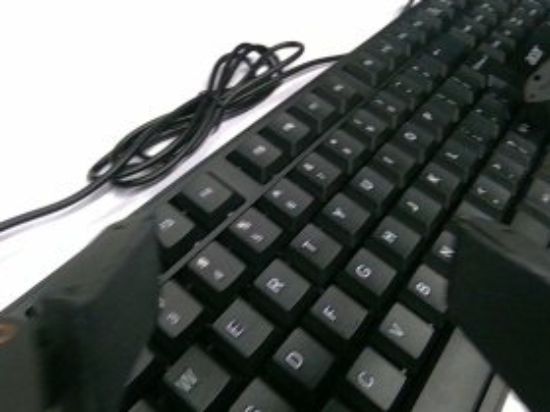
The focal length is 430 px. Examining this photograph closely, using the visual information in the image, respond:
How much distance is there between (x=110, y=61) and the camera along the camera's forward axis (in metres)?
0.222

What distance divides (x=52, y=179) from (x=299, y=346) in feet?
0.396

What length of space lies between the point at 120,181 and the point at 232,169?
4.6cm

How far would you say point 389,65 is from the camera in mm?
218

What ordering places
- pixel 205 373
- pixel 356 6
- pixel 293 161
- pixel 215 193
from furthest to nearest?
1. pixel 356 6
2. pixel 293 161
3. pixel 215 193
4. pixel 205 373

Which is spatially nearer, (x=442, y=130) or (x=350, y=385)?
(x=350, y=385)

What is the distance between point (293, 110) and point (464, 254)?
0.113 m

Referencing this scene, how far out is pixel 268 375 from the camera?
0.395 ft

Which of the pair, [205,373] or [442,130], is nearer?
[205,373]

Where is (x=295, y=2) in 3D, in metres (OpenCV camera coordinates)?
(0.013, -0.133, 0.281)

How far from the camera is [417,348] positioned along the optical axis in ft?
0.425

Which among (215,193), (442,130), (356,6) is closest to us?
(215,193)

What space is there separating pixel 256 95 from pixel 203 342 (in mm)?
132

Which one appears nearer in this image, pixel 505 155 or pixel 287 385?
pixel 287 385

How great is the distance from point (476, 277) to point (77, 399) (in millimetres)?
77

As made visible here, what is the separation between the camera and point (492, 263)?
0.083 metres

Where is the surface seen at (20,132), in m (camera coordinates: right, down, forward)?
(-0.111, -0.032, 0.184)

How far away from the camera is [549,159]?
19.2 cm

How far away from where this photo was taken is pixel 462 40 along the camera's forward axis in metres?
0.244

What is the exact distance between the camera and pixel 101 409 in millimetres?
67

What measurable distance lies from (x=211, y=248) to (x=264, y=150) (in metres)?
0.048

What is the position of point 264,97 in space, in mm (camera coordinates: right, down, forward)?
(-6, -55, 216)

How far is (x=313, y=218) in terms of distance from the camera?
0.518 feet
